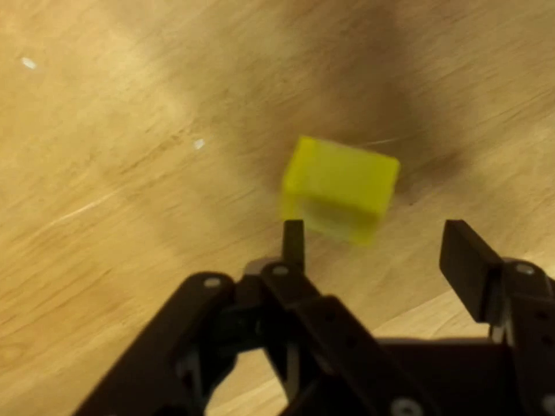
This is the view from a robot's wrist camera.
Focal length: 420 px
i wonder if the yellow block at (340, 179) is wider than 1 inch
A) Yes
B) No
A)
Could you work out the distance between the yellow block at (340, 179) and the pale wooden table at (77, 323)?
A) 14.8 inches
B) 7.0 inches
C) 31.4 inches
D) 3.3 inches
B)
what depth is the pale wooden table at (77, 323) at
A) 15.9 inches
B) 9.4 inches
B)
